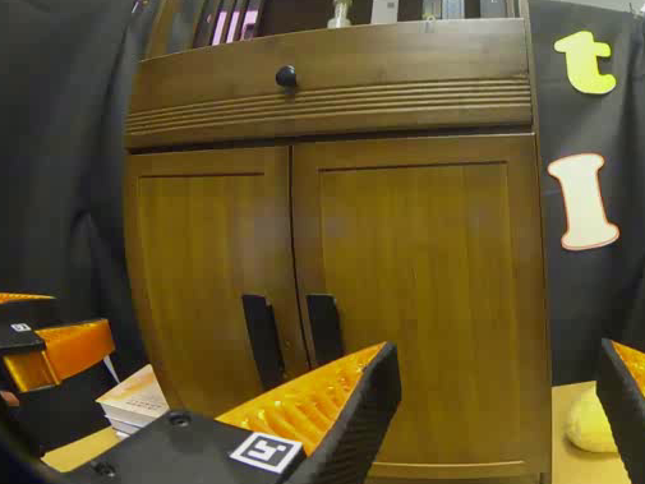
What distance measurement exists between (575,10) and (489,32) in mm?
1153

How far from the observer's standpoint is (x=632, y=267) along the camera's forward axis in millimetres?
1000

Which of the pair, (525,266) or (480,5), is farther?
(480,5)

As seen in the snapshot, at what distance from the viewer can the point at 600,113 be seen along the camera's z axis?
1.016 meters

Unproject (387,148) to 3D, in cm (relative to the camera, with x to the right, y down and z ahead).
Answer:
(6.8, -11.2, 42.5)

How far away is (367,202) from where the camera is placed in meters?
0.440

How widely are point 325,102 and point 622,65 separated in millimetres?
1238

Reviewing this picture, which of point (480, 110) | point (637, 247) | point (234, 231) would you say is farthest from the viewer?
point (637, 247)

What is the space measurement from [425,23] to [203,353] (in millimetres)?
554

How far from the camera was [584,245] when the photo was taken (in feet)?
3.437

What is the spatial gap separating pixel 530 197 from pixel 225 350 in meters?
0.437

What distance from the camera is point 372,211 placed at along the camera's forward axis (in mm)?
439

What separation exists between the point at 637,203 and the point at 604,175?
0.155 m

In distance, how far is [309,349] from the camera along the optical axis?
483 mm

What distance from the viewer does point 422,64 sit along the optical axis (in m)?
0.407

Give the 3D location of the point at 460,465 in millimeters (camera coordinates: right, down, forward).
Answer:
(141, 349, 464)

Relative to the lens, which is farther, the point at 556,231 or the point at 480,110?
the point at 556,231

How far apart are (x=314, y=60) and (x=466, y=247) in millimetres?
301

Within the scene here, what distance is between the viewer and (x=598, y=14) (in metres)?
1.013

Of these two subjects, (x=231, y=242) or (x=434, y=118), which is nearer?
(x=434, y=118)

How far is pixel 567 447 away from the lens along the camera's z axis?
1.900 ft

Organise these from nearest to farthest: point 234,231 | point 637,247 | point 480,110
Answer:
point 480,110 < point 234,231 < point 637,247

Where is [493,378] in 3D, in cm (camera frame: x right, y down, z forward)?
(17.6, 18.3, 41.7)
